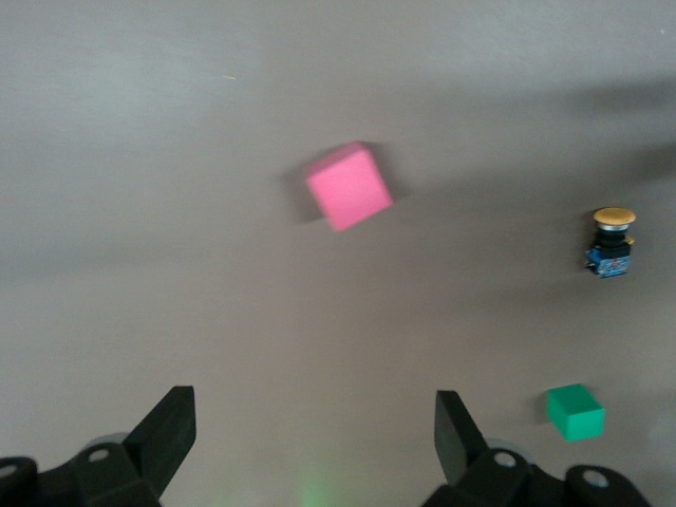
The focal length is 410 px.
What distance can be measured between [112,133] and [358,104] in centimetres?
24.3

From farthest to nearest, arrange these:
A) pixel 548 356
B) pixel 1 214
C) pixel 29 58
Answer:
pixel 548 356 > pixel 1 214 > pixel 29 58

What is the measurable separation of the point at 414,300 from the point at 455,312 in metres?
0.06

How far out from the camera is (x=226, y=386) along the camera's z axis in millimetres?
525

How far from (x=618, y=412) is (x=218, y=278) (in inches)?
24.05

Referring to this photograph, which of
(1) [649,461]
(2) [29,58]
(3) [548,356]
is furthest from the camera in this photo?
(1) [649,461]

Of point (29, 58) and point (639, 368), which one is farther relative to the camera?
point (639, 368)

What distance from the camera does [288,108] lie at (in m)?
0.40

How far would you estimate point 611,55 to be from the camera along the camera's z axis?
412 mm

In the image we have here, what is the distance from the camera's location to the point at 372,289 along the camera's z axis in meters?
0.49

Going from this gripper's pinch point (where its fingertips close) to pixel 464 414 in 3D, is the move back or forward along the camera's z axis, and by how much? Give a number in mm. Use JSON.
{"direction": "back", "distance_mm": 35}

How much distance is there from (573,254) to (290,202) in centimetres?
34.6

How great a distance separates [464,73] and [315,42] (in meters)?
0.15

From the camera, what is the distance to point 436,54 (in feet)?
1.30

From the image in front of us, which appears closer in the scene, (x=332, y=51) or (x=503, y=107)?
(x=332, y=51)

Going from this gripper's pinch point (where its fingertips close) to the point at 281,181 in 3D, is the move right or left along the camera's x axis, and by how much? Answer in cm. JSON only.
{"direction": "left", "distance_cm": 5.2}

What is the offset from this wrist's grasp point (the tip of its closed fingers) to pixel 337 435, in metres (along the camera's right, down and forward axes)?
(0.005, 0.188, 0.410)

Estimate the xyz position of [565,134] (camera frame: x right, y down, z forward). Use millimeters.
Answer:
(242, -133, 439)

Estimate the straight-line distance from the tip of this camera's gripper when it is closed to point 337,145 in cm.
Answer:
31.3

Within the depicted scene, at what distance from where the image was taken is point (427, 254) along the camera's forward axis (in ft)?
1.57

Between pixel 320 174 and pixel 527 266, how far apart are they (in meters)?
0.29

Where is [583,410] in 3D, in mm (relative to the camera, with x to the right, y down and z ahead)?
(322, 202, 539)

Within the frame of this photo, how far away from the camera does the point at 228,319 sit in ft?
1.60

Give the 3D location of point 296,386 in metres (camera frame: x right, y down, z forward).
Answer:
(-0.059, 0.167, 0.535)

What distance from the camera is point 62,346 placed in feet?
1.58

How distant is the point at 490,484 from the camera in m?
0.10
